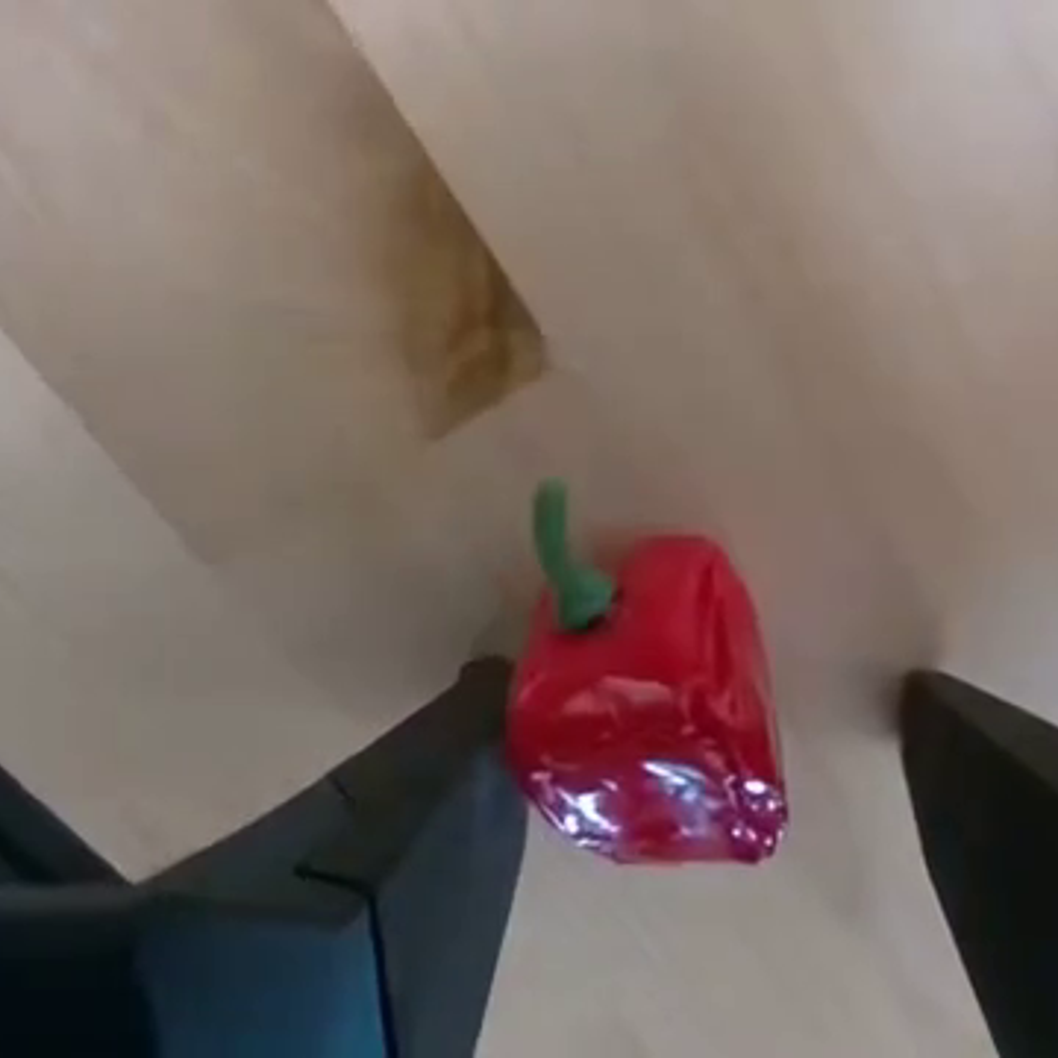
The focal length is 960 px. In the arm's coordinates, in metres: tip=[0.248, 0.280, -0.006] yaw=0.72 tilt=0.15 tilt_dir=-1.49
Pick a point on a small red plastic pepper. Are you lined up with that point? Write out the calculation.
Small red plastic pepper: at (639, 733)
Spot straight below the gripper: (729, 698)
Offset right in the image ≈ -0.008 m
Offset up in the image ≈ 0.015 m, after correcting for the viewing angle (in raw pixels, the point is below the landing spot)
Image right, in the arm's axes = (cos(yaw), sin(yaw)) = (cos(0.72), sin(0.72)) = (0.752, 0.659)
Image up, in the arm's axes = (-sin(yaw), cos(yaw)) = (-0.659, 0.752)
Move = offset right × image right + offset up × image up = -0.008 × (0.752, 0.659) + 0.015 × (-0.659, 0.752) = (-0.016, 0.006) m
New position = tip + move = (0.248, 0.280) + (-0.016, 0.006) = (0.232, 0.286) m
Distance to move = √((-0.016)² + 0.006²) = 0.017 m
Lined up (within 0.02 m)? 0.017 < 0.02, so yes
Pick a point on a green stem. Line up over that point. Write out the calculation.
Green stem: at (580, 583)
Spot straight below the gripper: (729, 698)
Offset right in the image ≈ -0.015 m
Offset up in the image ≈ 0.022 m
Image right, in the arm's axes = (cos(yaw), sin(yaw)) = (cos(0.72), sin(0.72)) = (0.752, 0.659)
Image up, in the arm's axes = (-sin(yaw), cos(yaw)) = (-0.659, 0.752)
Move = offset right × image right + offset up × image up = -0.015 × (0.752, 0.659) + 0.022 × (-0.659, 0.752) = (-0.026, 0.007) m
New position = tip + move = (0.248, 0.280) + (-0.026, 0.007) = (0.222, 0.287) m
Distance to move = √((-0.026)² + 0.007²) = 0.027 m
Already lined up (within 0.02 m)? 0.027 ≥ 0.02, so no
